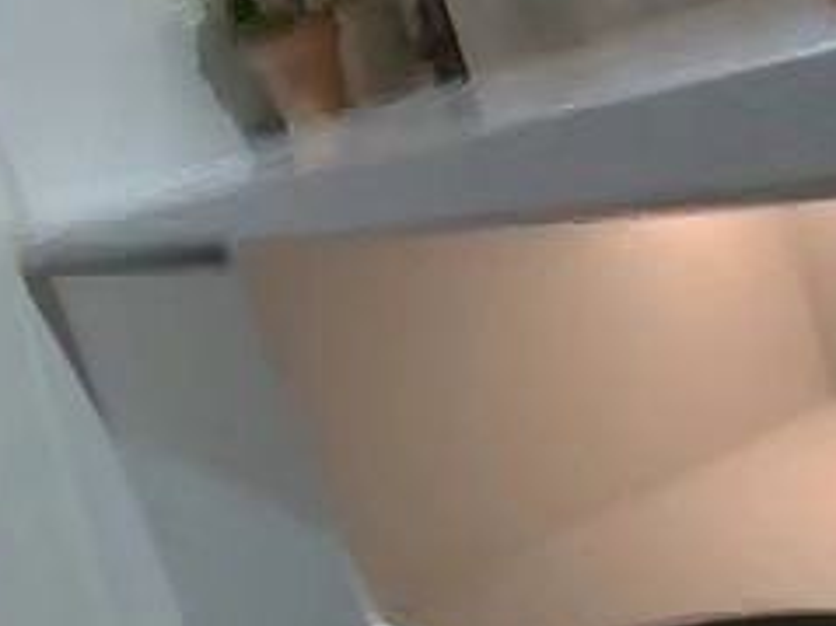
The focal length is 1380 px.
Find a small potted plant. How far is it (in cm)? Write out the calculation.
Pixel: (285, 26)
Endpoints: (190, 17), (337, 17)
Apparent span = 337 - 190 = 147 px
True span ≈ 18.9 cm
Depth = focal length · true span / apparent span = 1380 · 18.9 / 147 = 177.4 cm
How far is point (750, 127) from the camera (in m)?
0.43
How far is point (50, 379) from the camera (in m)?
1.74
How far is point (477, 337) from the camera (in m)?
1.09
